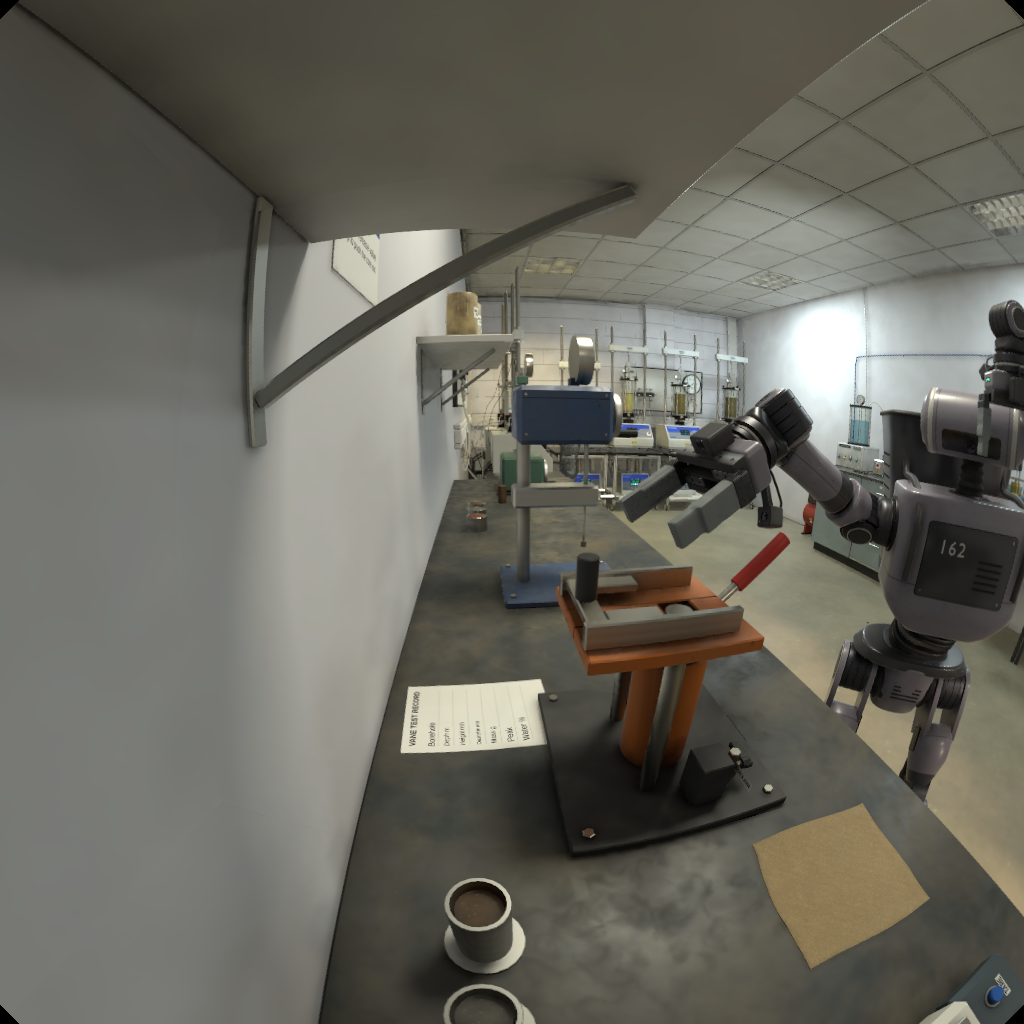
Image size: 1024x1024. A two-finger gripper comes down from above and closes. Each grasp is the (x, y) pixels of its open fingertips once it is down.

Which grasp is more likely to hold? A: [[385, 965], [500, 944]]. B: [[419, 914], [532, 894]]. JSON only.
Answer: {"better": "B", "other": "finger_hits_object"}

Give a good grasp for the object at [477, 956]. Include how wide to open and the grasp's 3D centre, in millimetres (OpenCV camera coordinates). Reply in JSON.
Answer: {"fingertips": [[435, 928], [526, 917]], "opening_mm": 69, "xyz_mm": [-23, 306, 213]}

